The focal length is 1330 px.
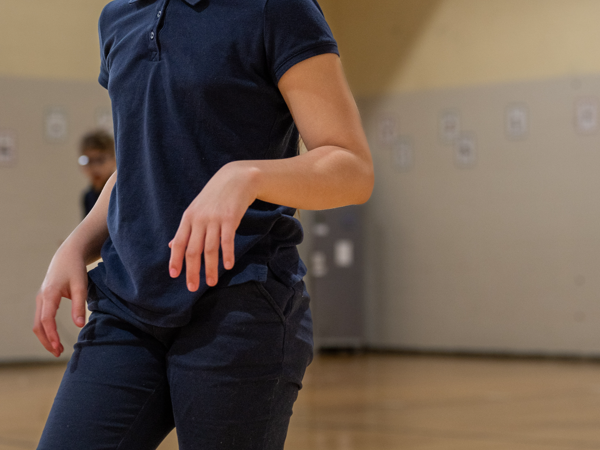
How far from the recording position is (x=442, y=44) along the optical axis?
44.2 ft

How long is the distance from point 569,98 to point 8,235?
17.5ft

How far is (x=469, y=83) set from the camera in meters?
13.2

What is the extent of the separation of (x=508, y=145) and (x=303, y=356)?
37.0ft

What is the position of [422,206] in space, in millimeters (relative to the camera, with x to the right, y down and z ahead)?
(1253, -193, 13688)

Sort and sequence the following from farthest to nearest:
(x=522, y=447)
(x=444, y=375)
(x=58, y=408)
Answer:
(x=444, y=375), (x=522, y=447), (x=58, y=408)

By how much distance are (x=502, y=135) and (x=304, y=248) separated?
89.4 inches

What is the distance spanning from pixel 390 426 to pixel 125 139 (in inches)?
237

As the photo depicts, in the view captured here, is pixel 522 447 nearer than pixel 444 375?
Yes

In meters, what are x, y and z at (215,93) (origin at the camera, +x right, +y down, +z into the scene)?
(-0.12, -0.19, 1.86)

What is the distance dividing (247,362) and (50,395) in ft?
26.0

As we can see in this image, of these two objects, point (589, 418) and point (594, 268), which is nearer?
point (589, 418)

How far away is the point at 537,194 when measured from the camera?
12791 millimetres

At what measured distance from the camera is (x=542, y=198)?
41.9ft

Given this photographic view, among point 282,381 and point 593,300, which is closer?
point 282,381

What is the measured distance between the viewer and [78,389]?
1884mm

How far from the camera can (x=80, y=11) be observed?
12.3m

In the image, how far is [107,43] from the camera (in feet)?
6.71

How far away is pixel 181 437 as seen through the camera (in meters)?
1.89

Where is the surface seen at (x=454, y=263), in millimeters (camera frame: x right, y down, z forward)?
(1544, 378, 13442)

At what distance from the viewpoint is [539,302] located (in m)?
12.8

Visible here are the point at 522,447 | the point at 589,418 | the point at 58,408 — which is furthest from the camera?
the point at 589,418

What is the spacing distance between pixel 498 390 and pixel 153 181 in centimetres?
826
